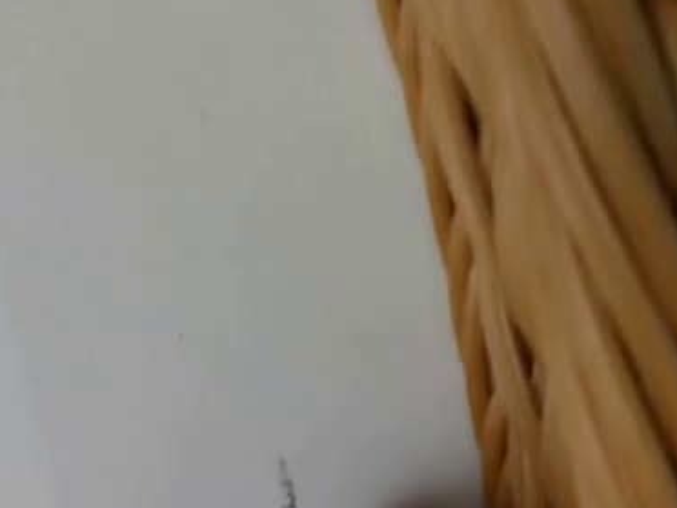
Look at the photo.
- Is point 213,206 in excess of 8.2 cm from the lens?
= yep
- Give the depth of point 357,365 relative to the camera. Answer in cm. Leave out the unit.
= 12.8
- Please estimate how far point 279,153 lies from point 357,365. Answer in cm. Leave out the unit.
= 2.6
